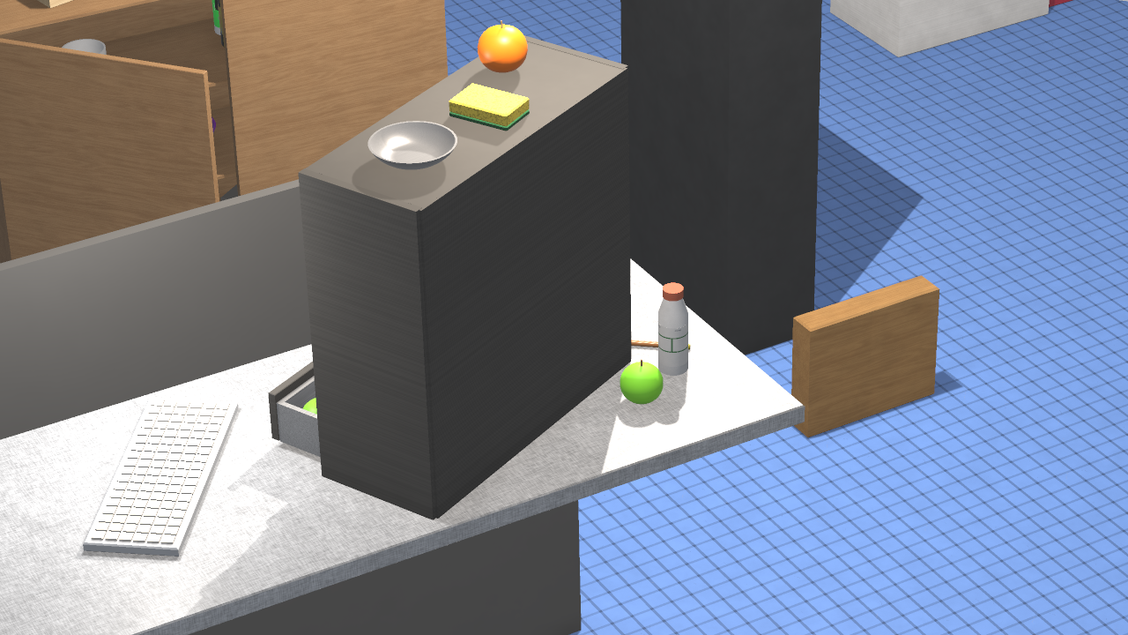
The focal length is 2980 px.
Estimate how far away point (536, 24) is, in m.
7.247
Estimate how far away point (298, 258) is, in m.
4.532
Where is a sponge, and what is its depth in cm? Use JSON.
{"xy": [489, 107], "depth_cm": 394.7}
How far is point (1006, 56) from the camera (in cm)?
704.6
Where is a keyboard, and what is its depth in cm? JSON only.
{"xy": [161, 477], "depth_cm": 408.1}
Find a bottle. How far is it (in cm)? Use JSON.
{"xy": [672, 332], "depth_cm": 426.4}
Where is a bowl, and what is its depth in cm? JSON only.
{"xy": [412, 144], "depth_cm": 390.5}
